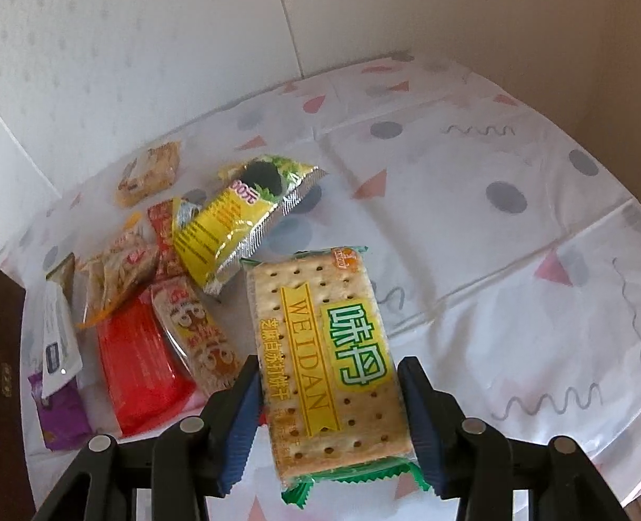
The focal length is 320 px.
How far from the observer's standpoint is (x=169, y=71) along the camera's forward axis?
12.44 inches

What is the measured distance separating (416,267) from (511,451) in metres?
0.13

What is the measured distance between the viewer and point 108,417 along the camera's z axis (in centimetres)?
16.1

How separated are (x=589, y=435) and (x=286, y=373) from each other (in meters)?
0.15

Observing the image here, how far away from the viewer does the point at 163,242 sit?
21.3cm

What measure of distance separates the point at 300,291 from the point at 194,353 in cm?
6.9

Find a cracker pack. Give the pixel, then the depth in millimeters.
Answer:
(334,362), 106 millimeters

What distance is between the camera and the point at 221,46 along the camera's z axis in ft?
1.04

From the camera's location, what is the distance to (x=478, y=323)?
15.3 cm

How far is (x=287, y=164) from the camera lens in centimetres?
21.8

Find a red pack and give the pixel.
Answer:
(142, 367)

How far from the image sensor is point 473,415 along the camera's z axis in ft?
0.42

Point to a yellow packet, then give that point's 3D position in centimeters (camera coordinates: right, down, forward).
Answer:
[234,220], at (-5.4, -2.5, 19.7)

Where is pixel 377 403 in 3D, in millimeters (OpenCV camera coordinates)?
(18, 47, 98)

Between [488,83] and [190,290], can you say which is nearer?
[190,290]

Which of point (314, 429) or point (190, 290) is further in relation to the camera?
point (190, 290)

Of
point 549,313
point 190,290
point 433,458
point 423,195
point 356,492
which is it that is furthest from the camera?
point 423,195

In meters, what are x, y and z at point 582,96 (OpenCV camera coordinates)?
(0.647, -0.425, 0.529)

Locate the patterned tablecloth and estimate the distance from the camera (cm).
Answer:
[523,251], 17.0 cm

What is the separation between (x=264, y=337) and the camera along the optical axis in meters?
0.11

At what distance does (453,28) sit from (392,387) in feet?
1.71

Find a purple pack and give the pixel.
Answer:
[60,409]
